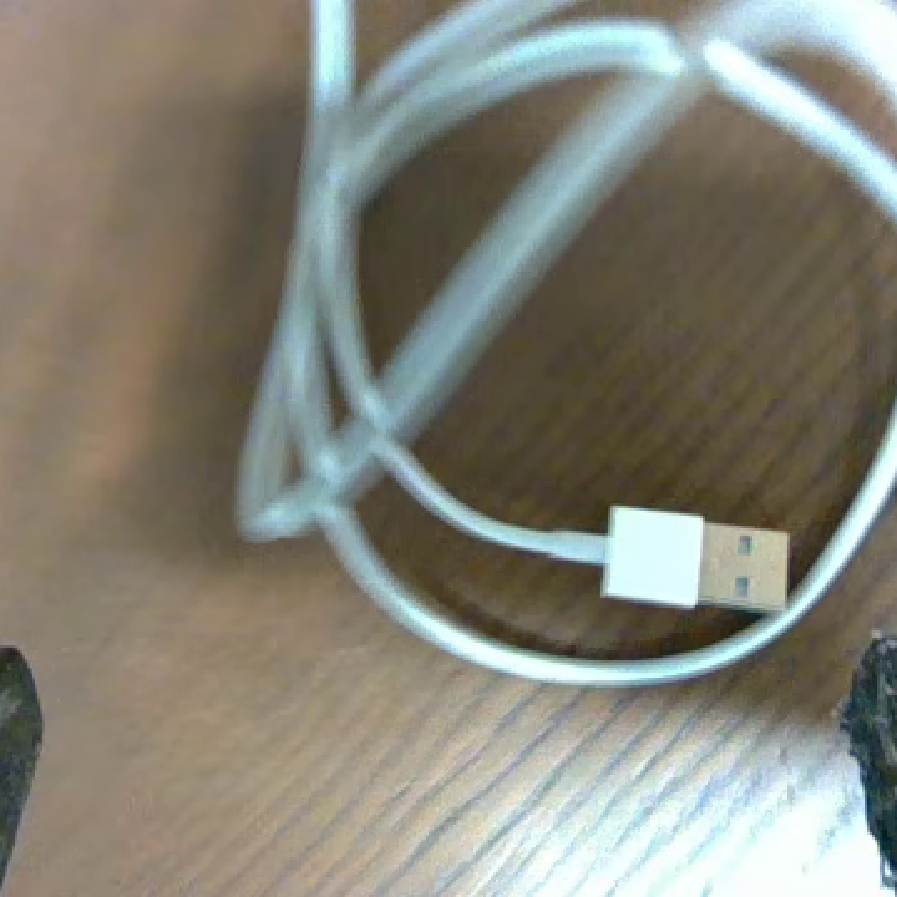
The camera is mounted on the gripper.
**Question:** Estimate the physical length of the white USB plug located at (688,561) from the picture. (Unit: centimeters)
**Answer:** Somewhere around 2.7 cm.

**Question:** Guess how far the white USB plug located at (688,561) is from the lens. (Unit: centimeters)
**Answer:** It's about 12.8 cm away.

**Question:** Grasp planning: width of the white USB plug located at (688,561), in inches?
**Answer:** Around 0.5 in across.

